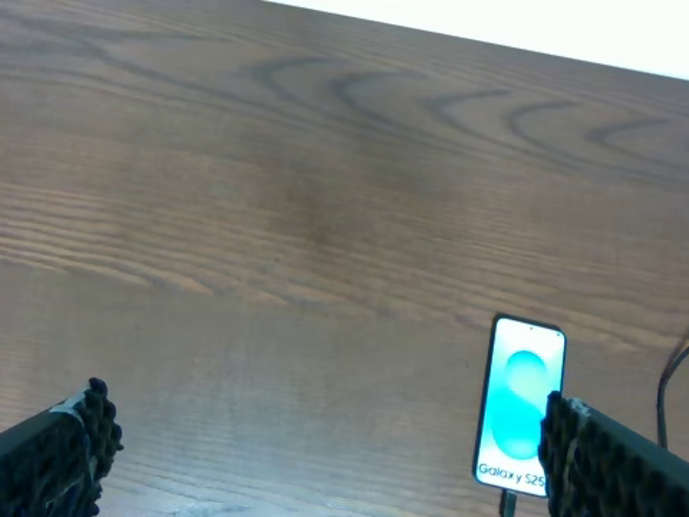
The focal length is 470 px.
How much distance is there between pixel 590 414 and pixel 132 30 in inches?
22.98

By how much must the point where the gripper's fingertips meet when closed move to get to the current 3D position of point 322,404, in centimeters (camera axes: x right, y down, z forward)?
(-1.7, 10.2, 33.8)

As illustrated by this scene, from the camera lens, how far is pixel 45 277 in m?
0.429

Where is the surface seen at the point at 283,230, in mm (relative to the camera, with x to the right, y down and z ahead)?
(-62, -28, 473)

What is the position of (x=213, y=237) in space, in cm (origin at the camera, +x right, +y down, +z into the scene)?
(-13.1, -2.1, 46.1)

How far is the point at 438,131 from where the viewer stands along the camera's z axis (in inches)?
20.83

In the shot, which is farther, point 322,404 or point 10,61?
point 10,61

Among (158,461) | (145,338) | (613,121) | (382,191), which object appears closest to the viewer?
(158,461)

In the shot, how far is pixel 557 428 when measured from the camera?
3.93 inches

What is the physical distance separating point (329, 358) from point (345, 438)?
0.243 ft

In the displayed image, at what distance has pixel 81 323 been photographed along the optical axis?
1.387 ft

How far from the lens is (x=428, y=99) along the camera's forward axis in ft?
1.767

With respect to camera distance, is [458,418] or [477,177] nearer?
[458,418]

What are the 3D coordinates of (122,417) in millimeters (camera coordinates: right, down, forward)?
(-197, 141, 407)

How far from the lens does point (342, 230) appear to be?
481mm

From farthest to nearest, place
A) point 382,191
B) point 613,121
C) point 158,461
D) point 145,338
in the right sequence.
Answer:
point 613,121, point 382,191, point 145,338, point 158,461

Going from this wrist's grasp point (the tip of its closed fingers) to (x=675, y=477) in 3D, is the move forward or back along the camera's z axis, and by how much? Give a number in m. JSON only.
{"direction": "back", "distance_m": 0.028}

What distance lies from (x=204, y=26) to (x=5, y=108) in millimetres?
228

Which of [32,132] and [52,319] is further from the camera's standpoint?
[32,132]

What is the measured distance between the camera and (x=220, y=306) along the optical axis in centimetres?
44.4

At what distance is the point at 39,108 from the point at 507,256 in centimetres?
51.4

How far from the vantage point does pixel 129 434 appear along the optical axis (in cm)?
40.4

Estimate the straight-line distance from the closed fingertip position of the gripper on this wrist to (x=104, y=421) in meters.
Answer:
0.048

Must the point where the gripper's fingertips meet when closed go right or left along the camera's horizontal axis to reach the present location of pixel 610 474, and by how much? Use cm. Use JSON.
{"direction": "right", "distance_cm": 4.9}

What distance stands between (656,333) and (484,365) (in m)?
0.197

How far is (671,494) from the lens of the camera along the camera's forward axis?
6.7 centimetres

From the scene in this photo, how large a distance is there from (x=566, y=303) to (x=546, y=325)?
0.034 meters
